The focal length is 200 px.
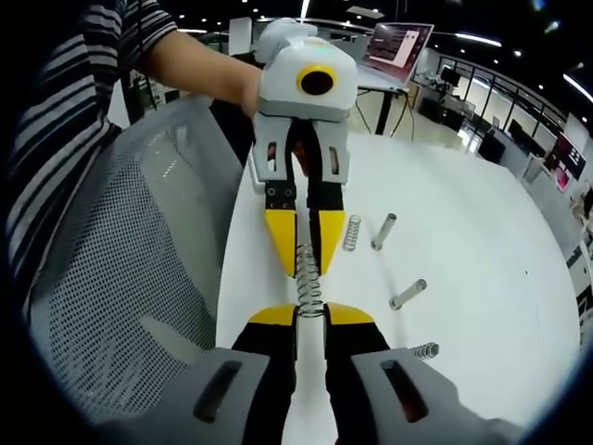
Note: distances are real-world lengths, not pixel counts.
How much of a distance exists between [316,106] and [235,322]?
0.214 meters

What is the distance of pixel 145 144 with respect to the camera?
6.43 inches

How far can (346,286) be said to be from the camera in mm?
213

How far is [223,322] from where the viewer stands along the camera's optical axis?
0.177 m

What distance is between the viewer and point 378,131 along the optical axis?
722 mm

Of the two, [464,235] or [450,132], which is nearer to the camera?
[464,235]

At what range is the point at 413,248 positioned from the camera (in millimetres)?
249

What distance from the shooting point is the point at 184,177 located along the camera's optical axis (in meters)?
0.225

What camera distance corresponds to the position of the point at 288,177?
14.3 cm

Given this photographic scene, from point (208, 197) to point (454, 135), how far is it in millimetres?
4631

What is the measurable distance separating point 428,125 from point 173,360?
438.1cm

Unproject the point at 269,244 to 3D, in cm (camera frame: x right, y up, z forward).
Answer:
(-4.3, -2.9, 24.7)

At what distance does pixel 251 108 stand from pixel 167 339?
254 millimetres

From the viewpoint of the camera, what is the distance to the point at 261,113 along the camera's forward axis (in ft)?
0.468

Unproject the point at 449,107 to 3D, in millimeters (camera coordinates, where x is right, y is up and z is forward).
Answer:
(3322, 2589, 2942)

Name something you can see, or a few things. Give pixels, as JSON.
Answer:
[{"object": "mesh chair", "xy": [139, 260]}]

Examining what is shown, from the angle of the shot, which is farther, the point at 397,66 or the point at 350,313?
the point at 397,66

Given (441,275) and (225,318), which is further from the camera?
(441,275)
